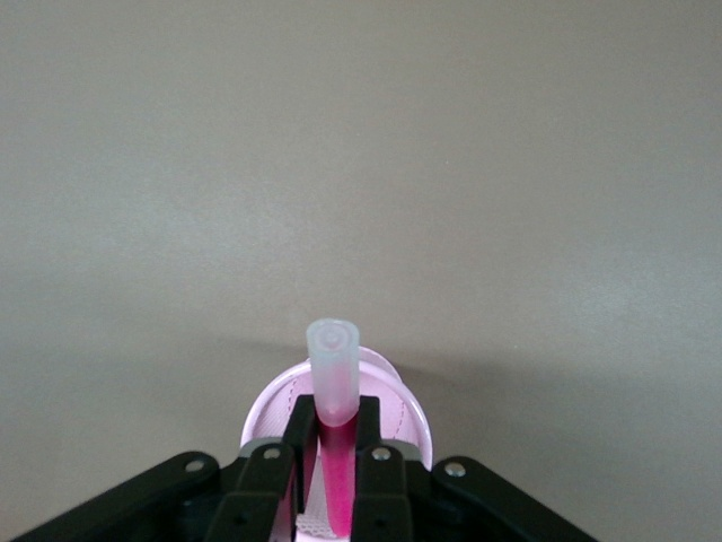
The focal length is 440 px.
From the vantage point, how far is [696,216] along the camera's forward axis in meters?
0.302

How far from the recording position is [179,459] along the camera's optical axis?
0.113 m

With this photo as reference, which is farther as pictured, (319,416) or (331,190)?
(331,190)

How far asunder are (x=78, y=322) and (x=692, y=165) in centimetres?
44.4

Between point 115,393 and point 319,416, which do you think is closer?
point 319,416

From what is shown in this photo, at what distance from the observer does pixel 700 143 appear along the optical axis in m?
0.305

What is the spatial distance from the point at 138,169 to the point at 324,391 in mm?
254

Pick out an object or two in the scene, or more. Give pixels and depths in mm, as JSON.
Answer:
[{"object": "cup", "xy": [263, 413], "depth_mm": 196}, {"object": "pink marker", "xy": [337, 457], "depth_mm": 155}]

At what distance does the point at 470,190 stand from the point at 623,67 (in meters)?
0.141

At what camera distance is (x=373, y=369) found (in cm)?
19.9

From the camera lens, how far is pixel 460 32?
0.312m

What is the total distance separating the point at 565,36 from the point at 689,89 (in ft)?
0.311

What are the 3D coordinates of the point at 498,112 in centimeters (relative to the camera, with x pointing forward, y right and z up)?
(30.8, 9.5, 11.6)

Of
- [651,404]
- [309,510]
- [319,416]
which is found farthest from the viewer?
[651,404]

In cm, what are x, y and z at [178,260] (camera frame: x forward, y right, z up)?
(30.6, -13.0, 1.1)

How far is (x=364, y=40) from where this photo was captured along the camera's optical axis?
0.313 meters

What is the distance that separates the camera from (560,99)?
308 millimetres

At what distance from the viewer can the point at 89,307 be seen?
30.5 cm
